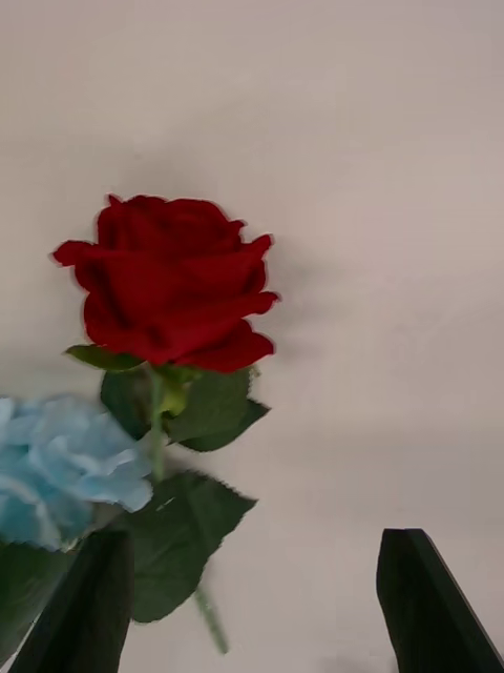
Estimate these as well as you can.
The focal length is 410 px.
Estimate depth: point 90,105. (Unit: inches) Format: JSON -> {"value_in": 6.9}
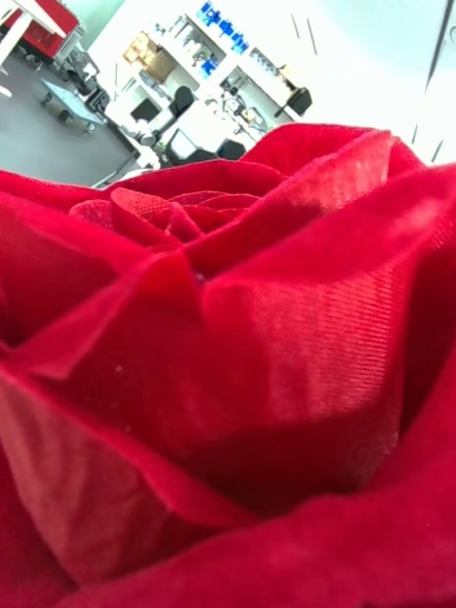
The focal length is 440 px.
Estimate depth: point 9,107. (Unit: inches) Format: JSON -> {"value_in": 145.0}
